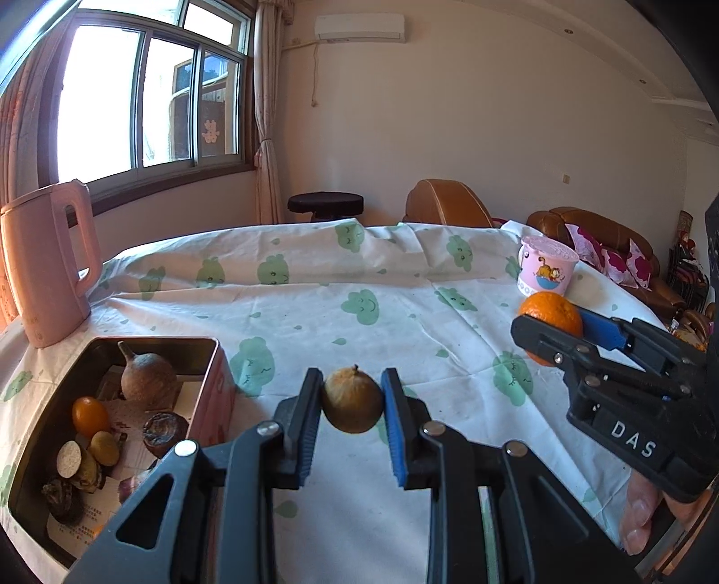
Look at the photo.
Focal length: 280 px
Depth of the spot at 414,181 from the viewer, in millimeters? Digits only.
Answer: 2235
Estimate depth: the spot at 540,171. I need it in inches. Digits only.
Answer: 75.9
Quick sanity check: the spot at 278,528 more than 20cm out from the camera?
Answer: no
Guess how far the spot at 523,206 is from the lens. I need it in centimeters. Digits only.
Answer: 214.8
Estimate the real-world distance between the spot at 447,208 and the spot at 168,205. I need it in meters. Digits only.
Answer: 1.467
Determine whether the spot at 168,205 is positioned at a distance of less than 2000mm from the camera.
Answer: yes
